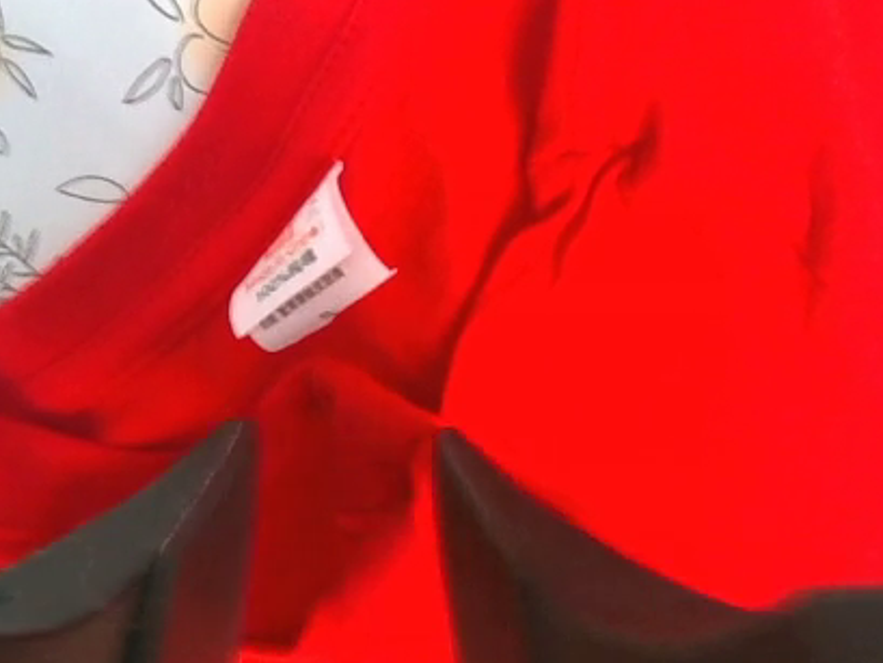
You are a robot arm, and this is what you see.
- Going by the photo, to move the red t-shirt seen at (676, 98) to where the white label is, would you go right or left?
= left
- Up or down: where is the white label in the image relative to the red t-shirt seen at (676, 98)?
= down
